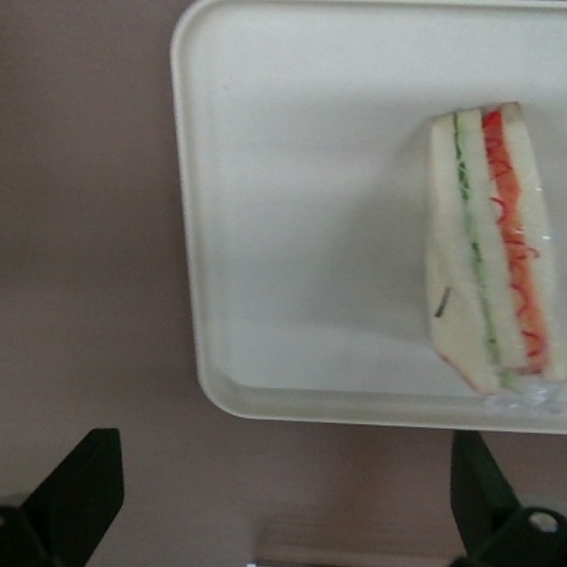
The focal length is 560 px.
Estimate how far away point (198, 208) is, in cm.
33.3
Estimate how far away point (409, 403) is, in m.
0.384
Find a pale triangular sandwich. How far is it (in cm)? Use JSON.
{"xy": [495, 251], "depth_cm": 25.2}
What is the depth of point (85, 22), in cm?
29.5
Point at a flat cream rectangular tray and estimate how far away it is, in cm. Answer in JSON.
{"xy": [284, 192], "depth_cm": 32.7}
